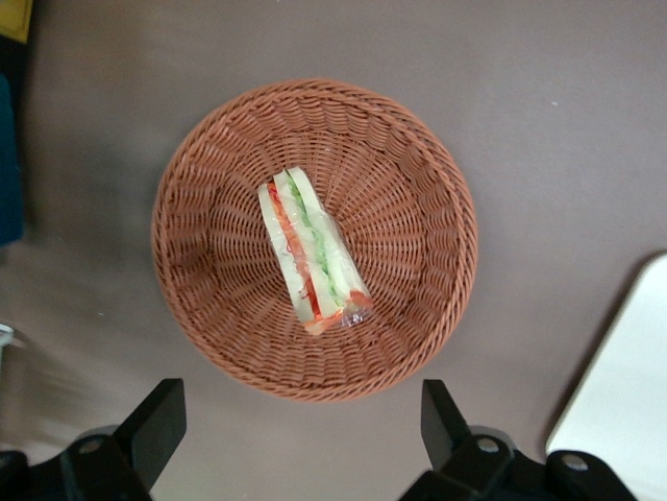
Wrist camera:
How far off is the spot at pixel column 277, row 234 from whoever took this picture?
336mm
Give me the direct distance from the tray at column 626, row 397 to the spot at pixel column 220, row 419.
444mm
Give me the depth of the tray at column 626, row 397.
416mm
what depth is the basket at column 418, row 210 at
384mm
Work out how far the sandwich at column 312, row 256 is from the basket at column 418, row 210.
127mm
What's the range from the camera to the sandwich at column 312, row 256?
314mm
